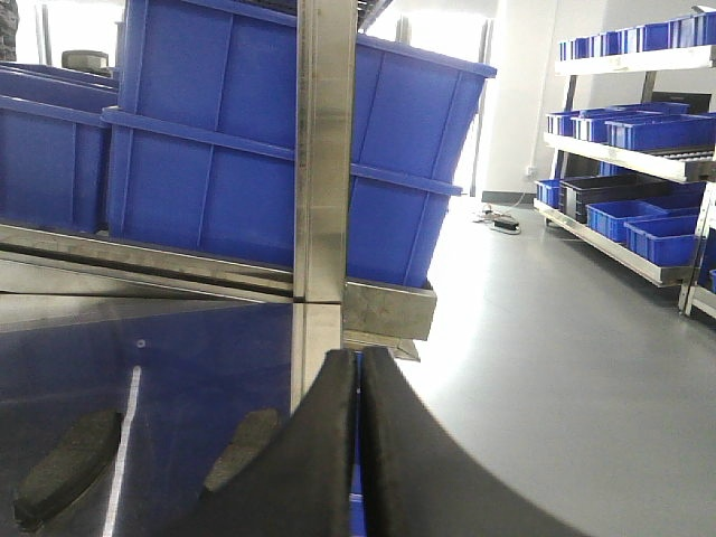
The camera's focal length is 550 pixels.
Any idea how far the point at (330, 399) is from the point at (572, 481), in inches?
Roughly 74.7 in in a straight line.

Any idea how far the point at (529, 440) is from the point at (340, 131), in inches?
Roughly 64.1 in in a straight line.

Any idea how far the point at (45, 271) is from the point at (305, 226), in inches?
Roughly 12.3 in in a straight line.

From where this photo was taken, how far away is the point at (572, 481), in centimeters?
I'd estimate 172.7 cm.

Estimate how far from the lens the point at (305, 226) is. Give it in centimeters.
I'd say 65.6 cm.

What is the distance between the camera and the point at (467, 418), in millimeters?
2013 mm or so.

